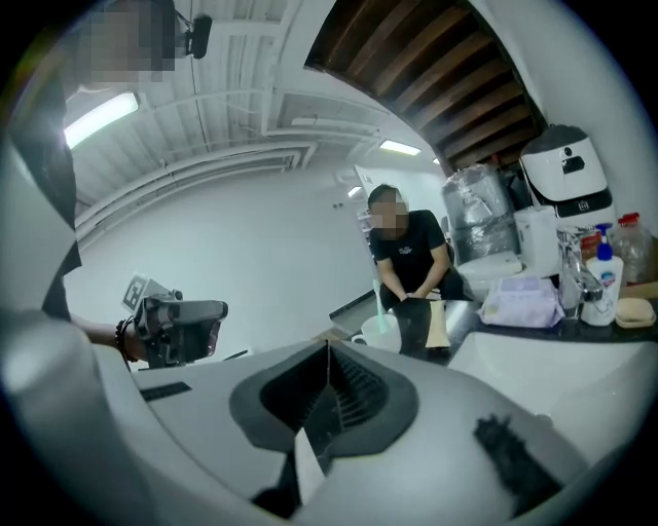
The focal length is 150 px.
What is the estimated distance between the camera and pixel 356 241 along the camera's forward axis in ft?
7.870

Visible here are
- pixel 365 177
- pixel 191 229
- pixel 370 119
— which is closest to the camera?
pixel 191 229

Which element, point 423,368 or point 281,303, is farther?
point 281,303

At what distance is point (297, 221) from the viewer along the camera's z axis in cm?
204.5

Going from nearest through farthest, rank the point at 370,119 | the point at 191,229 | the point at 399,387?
the point at 399,387 → the point at 191,229 → the point at 370,119

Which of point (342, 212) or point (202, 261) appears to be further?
point (342, 212)

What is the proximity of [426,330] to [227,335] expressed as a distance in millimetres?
1964

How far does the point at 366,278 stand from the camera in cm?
241.6

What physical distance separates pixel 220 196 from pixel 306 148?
1337 millimetres

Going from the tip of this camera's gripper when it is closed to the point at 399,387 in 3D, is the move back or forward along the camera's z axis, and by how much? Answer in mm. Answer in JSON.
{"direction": "back", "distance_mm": 50}

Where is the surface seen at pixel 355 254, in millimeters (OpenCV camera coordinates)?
(381, -125, 2364)

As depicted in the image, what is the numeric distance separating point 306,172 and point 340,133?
0.766 m

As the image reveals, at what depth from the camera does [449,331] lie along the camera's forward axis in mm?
296

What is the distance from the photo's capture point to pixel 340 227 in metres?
2.314

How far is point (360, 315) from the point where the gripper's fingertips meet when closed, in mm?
1966

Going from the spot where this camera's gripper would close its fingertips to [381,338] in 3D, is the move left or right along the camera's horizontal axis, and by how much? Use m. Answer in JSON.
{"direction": "right", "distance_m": 0.108}

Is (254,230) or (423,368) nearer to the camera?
(423,368)

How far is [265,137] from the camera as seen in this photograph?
5.207ft

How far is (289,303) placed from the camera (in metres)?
1.867

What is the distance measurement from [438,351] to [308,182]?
2454mm

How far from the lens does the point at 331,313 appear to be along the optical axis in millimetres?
2093

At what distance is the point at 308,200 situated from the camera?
2154 millimetres

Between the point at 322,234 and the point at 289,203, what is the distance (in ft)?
2.063

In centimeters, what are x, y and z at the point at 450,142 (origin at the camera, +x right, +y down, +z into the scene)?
(146.9, -146.9, 132.3)

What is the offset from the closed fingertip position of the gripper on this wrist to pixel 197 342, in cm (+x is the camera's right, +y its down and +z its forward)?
(-21.0, 7.9, 8.5)

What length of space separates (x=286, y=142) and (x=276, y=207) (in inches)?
33.16

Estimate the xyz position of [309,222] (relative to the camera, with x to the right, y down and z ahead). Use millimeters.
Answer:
(-285, -559, 2118)
